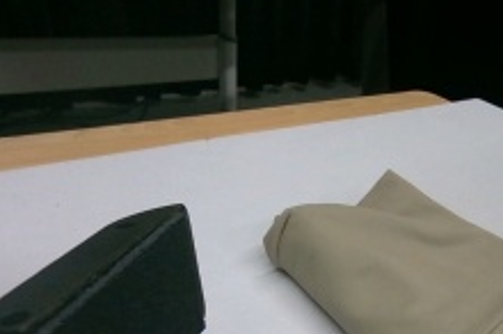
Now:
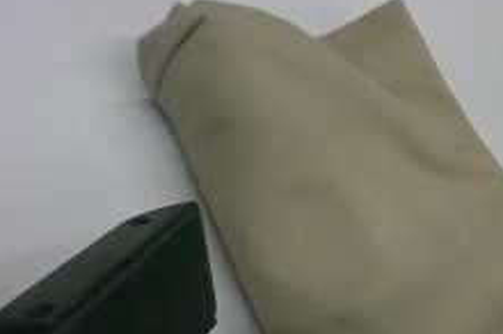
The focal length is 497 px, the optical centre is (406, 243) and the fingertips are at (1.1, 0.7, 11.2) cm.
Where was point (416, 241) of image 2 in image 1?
[437, 279]
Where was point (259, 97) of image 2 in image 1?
[328, 237]
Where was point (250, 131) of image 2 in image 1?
[326, 254]
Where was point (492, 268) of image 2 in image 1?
[493, 280]
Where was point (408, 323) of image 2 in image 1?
[442, 316]
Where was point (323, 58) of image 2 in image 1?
[359, 212]
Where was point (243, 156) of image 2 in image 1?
[328, 268]
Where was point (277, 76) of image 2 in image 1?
[334, 224]
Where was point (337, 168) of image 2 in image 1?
[378, 257]
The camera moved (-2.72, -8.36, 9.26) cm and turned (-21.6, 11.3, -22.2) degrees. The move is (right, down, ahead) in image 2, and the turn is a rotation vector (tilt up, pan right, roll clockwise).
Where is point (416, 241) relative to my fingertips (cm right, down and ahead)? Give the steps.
Same point in image 1: (437, 279)
Lens distortion: small
Without the rotation = (437, 279) rotated by (21.6, -11.3, 22.2) degrees = (360, 81)
Parallax in y = 81 - 241 = -160 px
Pixels from centre = 81 - 243 = -162 px
Depth = (focal length * move down - pixels from centre * move ahead) / parallax = (497 * (-8.36) - (-162) * 9.26) / (-160) = (-4154.92 - (-1500.12)) / (-160) = -2654.8 / (-160) = 16.6 cm
Right of the camera = (x - centre x) * depth / focal length = (416 - 406) * 16.6 / 497 = 0.3 cm
Down from the camera = (y - centre y) * depth / focal length = (241 - 243) * 16.6 / 497 = -0.1 cm
Offset = (right, down, depth) - fingertips = (0.3, -0.1, 16.6) - (1.1, 0.7, 11.2) = (-0.8, -0.8, 5.4) cm
Between the fingers? no
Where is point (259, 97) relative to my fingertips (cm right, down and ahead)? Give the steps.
Same point in image 1: (328, 237)
Lens distortion: small
Without the rotation = (328, 237) rotated by (21.6, -11.3, 22.2) degrees = (261, -18)
Parallax in y = -18 - 97 = -115 px
Pixels from centre = -18 - 243 = -261 px
Depth = (focal length * move down - pixels from centre * move ahead) / parallax = (497 * (-8.36) - (-261) * 9.26) / (-115) = (-4154.92 - (-2416.86)) / (-115) = -1738.06 / (-115) = 15.1 cm
Right of the camera = (x - centre x) * depth / focal length = (259 - 406) * 15.1 / 497 = -4.5 cm
Down from the camera = (y - centre y) * depth / focal length = (97 - 243) * 15.1 / 497 = -4.4 cm
Offset = (right, down, depth) - fingertips = (-4.5, -4.4, 15.1) - (1.1, 0.7, 11.2) = (-5.6, -5.1, 3.9) cm
Between the fingers? no
